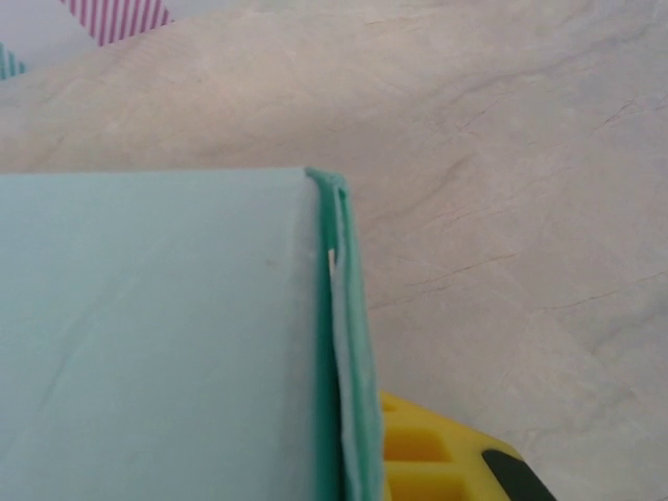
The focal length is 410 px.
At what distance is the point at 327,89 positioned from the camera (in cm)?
31.1

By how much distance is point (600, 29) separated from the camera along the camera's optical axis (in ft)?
0.887

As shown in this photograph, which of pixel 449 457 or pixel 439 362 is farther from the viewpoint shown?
pixel 439 362

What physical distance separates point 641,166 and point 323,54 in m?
0.234

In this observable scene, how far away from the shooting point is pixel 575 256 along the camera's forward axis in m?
0.213

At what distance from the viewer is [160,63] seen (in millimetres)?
382

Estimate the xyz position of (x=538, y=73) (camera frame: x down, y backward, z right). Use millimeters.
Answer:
(-118, -268, 138)

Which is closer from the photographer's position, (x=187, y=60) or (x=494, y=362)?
(x=494, y=362)

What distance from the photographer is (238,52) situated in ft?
1.174

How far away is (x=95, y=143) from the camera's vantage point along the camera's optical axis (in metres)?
0.355

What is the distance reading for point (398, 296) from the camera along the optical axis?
8.99 inches

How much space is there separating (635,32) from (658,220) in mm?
138

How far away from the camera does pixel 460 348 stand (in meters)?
0.209

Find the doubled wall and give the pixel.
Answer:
(339, 344)

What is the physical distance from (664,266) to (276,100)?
0.886ft

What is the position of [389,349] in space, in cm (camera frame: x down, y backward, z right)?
(5.2, -21.7, 3.2)

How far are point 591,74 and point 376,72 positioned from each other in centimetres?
14.1

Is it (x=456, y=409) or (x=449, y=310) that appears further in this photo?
(x=449, y=310)
